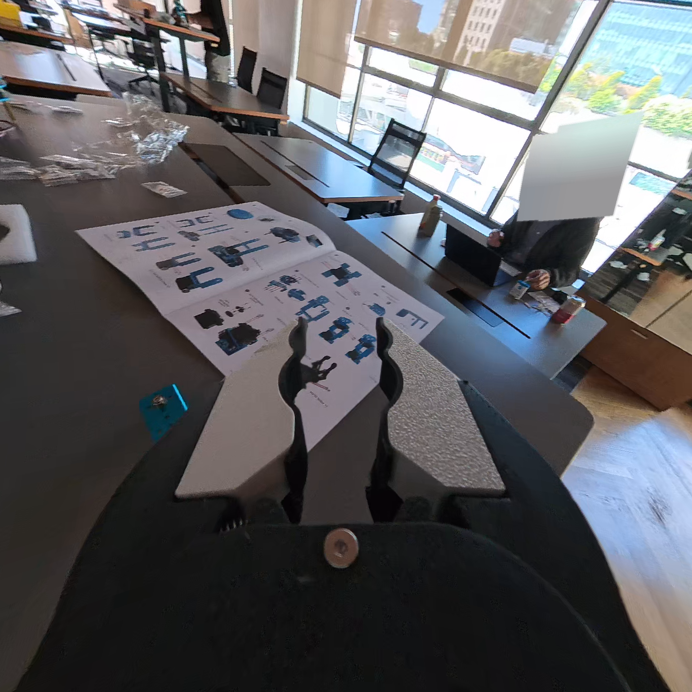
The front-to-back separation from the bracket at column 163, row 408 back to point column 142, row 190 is 28.0 cm.
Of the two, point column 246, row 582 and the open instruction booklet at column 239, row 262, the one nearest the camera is point column 246, row 582.
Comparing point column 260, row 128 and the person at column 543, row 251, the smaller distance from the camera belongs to the person at column 543, row 251.
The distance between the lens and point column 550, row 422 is 32.2 cm.
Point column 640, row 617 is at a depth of 113.3 cm.
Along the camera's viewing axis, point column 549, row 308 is 137.1 cm out.
